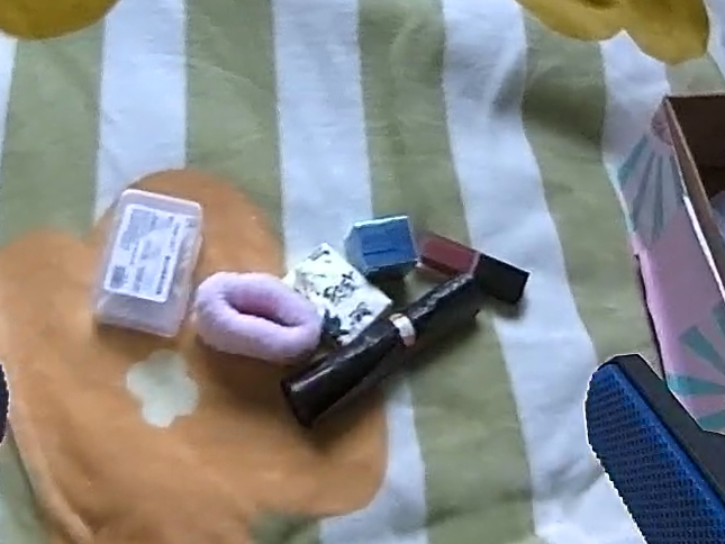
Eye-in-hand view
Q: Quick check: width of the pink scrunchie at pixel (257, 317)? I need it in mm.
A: 51 mm.
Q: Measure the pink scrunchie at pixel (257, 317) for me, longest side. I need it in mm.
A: 79 mm.
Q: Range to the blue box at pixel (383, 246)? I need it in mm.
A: 466 mm.
